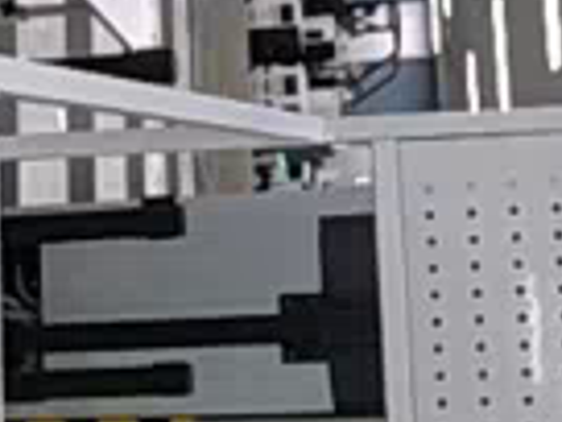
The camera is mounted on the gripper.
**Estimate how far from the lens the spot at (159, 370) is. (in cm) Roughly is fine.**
The camera is 176 centimetres from the spot at (159, 370).

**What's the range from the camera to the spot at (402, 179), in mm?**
I'd say 562 millimetres.

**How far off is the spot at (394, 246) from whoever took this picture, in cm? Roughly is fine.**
I'd estimate 56 centimetres.

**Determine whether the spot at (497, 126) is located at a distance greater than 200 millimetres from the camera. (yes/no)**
Yes.

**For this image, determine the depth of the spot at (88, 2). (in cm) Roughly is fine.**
Depth: 158 centimetres.

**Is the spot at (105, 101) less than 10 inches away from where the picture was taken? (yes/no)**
No.

